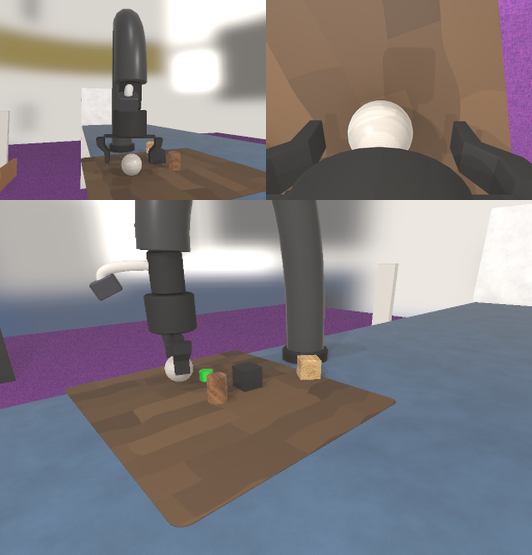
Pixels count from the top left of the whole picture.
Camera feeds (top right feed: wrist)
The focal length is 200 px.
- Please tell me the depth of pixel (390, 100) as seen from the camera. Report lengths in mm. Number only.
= 149
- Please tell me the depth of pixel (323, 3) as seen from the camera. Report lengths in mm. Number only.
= 120
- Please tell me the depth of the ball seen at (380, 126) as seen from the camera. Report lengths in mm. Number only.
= 114
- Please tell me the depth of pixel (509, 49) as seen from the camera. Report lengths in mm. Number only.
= 766
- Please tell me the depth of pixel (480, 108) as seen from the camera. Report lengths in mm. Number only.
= 154
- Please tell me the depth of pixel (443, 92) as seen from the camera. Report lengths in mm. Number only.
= 147
